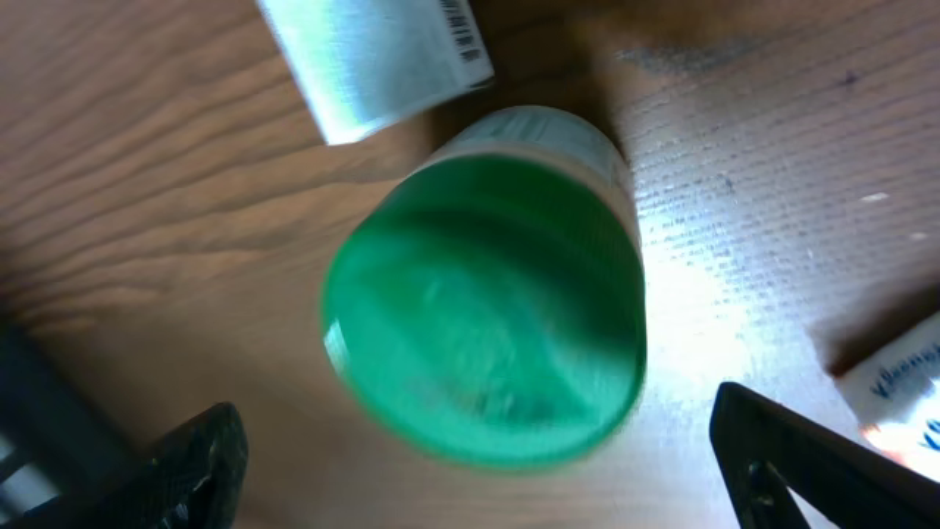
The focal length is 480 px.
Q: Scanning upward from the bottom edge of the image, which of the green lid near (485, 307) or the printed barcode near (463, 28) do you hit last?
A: the printed barcode
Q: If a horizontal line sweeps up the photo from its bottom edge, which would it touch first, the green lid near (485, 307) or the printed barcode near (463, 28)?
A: the green lid
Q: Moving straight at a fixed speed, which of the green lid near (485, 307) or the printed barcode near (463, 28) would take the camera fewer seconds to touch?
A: the green lid
